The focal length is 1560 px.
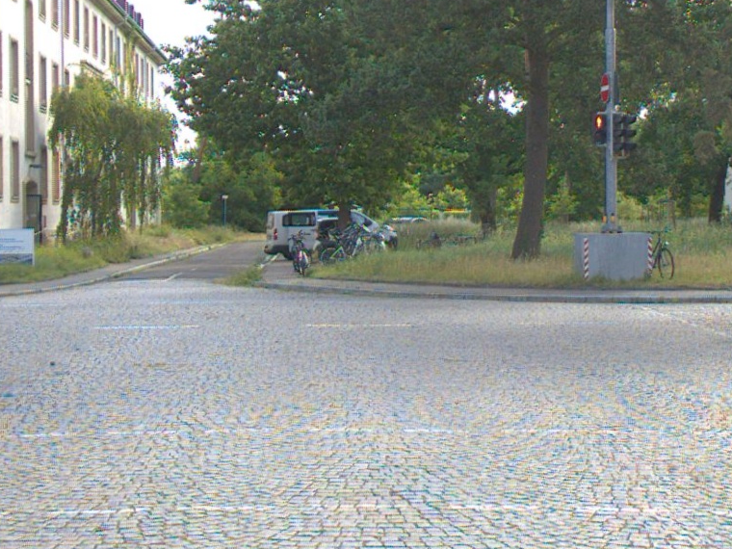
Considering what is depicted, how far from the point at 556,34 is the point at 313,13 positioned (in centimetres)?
1293

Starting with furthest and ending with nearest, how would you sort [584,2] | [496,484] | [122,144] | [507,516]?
[122,144] → [584,2] → [496,484] → [507,516]

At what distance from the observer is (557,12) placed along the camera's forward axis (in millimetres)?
35475

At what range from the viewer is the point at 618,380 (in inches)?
574

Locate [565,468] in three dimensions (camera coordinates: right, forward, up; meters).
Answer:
(1.23, 9.57, -1.13)

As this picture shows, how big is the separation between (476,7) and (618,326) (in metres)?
15.5

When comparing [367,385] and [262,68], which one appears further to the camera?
[262,68]

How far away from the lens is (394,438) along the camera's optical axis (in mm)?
10858

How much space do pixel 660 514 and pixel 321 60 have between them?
1786 inches

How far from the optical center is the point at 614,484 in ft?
29.7

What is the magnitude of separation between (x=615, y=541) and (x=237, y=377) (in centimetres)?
795

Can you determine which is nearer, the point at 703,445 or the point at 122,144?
the point at 703,445

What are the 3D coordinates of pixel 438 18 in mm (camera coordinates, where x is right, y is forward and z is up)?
(1723, 36536, 5760)

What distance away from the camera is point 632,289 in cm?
3086

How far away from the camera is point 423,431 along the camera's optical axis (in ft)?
36.9

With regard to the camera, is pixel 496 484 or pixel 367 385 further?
pixel 367 385

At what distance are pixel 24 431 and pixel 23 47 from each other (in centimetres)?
4887

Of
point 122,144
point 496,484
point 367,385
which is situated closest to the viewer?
point 496,484

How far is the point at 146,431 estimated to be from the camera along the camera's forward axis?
1137cm

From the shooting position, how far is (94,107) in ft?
202

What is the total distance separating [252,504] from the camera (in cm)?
850

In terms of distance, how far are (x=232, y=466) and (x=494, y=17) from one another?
27.5 meters

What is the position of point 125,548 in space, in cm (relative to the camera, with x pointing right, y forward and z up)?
(-112, 738, -122)
